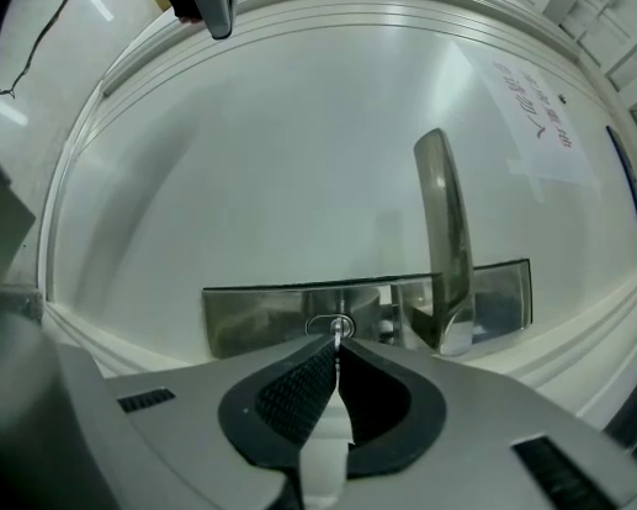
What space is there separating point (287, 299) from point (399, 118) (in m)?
0.220

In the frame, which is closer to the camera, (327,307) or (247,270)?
(327,307)

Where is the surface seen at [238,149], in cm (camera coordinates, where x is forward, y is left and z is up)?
(19.1, 9.5, 11.9)

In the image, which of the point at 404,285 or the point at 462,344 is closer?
the point at 462,344

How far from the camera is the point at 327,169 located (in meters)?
0.170

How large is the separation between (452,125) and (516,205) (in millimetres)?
119

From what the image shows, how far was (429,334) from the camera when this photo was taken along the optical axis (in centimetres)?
10.6

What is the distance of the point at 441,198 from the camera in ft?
0.274

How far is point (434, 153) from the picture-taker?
0.277 ft

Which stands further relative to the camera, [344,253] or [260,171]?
[260,171]

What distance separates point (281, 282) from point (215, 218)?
0.101m

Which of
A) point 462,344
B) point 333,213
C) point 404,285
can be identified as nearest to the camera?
point 462,344

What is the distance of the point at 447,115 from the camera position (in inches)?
6.01

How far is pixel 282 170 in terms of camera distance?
17.8 centimetres

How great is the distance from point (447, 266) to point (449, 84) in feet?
0.884

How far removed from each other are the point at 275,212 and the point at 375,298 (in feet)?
0.392

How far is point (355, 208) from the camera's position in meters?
0.162

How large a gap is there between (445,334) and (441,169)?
9.1 centimetres

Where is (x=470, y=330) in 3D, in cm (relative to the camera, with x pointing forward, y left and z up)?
(7.7, -7.9, -4.2)

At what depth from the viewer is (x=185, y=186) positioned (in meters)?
0.199

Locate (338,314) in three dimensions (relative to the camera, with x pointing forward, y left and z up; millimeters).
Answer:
(147, -15, -49)

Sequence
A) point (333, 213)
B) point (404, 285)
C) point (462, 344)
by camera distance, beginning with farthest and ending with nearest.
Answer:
point (333, 213), point (404, 285), point (462, 344)

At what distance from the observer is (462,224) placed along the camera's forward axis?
7.7cm
